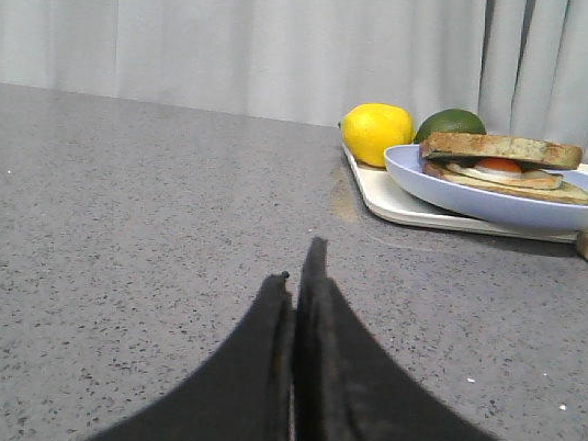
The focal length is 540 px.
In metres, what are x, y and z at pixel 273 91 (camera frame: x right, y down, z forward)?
(-0.029, -0.185, 0.764)

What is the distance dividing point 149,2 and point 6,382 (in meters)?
0.60

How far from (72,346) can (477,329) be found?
8.56 inches

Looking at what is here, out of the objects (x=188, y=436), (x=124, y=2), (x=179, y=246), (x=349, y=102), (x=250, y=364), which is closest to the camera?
(x=188, y=436)

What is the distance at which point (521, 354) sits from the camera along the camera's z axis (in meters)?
0.30

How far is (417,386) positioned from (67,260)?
11.65 inches

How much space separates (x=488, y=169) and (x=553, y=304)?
165mm

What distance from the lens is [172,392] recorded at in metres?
0.07

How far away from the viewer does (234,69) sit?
0.75 metres

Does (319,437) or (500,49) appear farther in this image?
(500,49)

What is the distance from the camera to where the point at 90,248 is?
0.35 m

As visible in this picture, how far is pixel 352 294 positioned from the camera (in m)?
0.34

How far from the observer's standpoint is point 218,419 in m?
0.07

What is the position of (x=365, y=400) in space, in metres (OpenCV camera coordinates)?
(0.009, 0.024, 0.072)

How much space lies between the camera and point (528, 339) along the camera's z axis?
12.30 inches

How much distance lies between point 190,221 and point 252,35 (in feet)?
1.35

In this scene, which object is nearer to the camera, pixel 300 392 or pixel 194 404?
pixel 194 404

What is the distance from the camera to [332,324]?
96 millimetres

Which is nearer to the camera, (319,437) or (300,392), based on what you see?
(319,437)

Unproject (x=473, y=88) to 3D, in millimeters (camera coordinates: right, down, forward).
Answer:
(256, -188, 756)

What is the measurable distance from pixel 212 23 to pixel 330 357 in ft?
2.32

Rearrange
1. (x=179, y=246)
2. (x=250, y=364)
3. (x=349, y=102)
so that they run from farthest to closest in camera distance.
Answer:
(x=349, y=102) → (x=179, y=246) → (x=250, y=364)

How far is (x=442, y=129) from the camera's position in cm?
62.6
